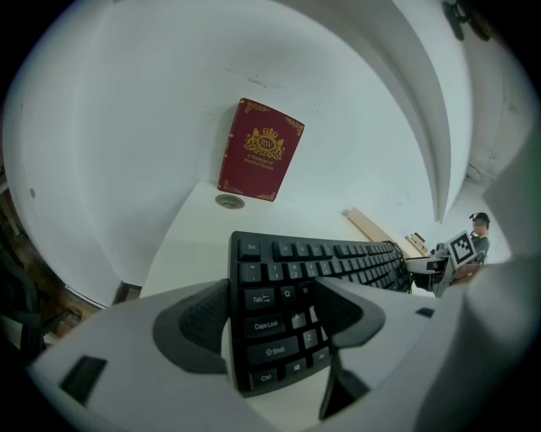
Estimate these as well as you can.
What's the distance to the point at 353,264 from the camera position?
12.3 cm
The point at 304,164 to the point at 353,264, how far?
32.5 cm
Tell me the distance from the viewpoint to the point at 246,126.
24.2 cm
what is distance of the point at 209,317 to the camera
6.7 cm
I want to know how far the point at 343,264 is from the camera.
11.9 cm
